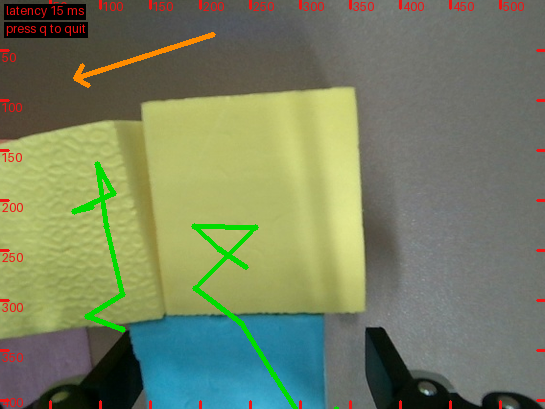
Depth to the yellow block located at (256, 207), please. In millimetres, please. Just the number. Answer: 102
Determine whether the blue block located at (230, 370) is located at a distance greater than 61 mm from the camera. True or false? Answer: True.
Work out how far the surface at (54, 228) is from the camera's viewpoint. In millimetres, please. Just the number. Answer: 106
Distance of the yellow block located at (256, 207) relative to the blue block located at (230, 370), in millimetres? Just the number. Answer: 50
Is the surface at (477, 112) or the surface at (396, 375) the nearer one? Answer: surface at (396, 375)
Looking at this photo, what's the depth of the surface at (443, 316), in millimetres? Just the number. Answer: 165
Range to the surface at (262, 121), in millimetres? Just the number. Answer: 98
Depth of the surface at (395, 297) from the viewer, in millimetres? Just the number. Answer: 166
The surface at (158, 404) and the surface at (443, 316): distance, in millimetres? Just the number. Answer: 123
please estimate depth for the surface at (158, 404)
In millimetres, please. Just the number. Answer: 117
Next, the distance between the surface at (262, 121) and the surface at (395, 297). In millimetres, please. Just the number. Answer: 109
